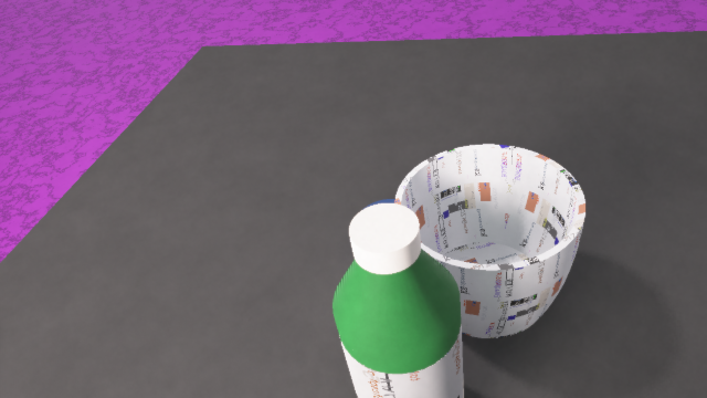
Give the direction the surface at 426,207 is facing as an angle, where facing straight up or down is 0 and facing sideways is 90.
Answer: 83 degrees.
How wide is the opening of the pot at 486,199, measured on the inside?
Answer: 10.8 cm.
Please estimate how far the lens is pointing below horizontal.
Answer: 41 degrees.
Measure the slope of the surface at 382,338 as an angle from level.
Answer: 61 degrees.
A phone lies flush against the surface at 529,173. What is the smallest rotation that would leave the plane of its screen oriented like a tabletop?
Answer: 88 degrees.
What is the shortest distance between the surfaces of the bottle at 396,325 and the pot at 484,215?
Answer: 1.9 cm.
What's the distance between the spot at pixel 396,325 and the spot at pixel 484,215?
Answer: 20.0 cm.
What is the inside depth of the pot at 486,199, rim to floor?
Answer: 8.3 cm.
